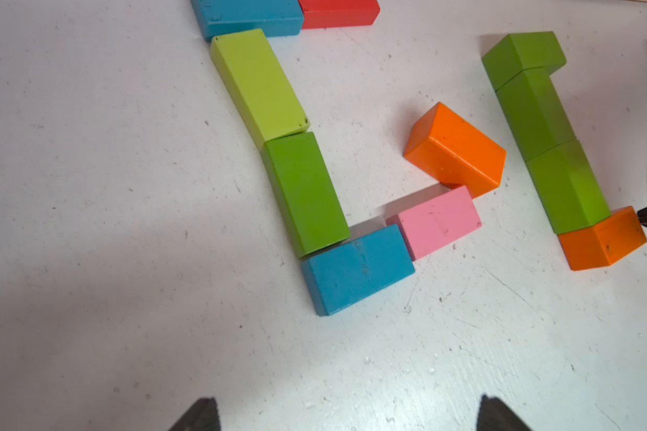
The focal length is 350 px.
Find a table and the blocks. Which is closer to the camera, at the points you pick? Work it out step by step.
Table: at (2, 237), depth ≈ 14.5 cm
Blocks: at (303, 187), depth ≈ 18.9 cm
Comparison: 14.5 < 18.9
Closer: table
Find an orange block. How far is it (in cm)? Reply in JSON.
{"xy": [457, 148], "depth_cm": 22.3}
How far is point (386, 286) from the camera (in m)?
0.194
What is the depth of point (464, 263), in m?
0.239
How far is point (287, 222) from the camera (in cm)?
19.1
